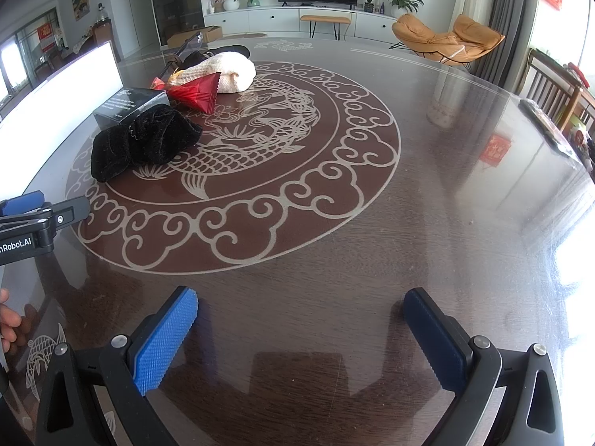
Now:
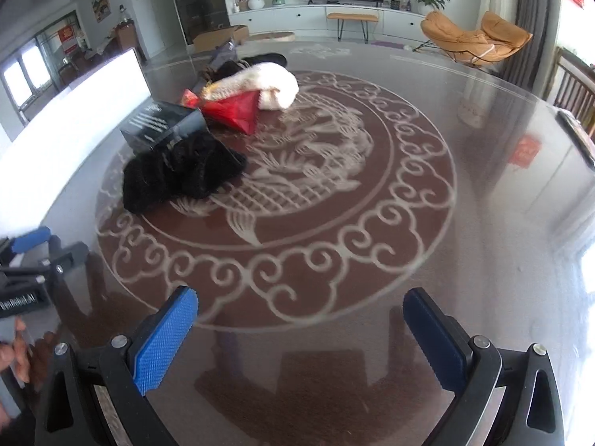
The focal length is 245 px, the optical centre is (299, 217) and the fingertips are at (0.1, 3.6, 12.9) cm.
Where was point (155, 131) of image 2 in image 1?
[124, 109]
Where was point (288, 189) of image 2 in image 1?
[238, 153]
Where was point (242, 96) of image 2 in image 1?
[203, 79]
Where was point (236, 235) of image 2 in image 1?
[187, 193]
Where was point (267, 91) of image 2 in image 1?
[227, 75]
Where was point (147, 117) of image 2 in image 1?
[117, 100]
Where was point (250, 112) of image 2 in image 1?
[209, 93]
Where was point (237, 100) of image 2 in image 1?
[199, 82]
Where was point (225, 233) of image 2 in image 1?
[178, 192]
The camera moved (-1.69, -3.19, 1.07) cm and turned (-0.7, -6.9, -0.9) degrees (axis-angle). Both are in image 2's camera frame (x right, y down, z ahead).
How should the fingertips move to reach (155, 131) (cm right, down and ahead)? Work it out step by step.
In image 1: (124, 109)
Lens distortion: too large to triangulate
Estimated depth ≈ 18.5 cm
Right of the camera ≈ -13.1 cm
Down from the camera ≈ -7.9 cm
Offset = (right, down, depth) - fingertips = (-13.1, -7.9, 18.5) - (0.1, 3.6, 12.9) = (-13.2, -11.5, 5.6) cm
If I closed now, would that point be between the fingertips? no
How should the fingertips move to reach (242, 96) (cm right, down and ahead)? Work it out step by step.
In image 1: (203, 79)
Lens distortion: too large to triangulate
Estimated depth ≈ 20.7 cm
Right of the camera ≈ -5.4 cm
Down from the camera ≈ -11.5 cm
Offset = (right, down, depth) - fingertips = (-5.4, -11.5, 20.7) - (0.1, 3.6, 12.9) = (-5.5, -15.1, 7.8) cm
If I closed now, would that point be between the fingertips? no
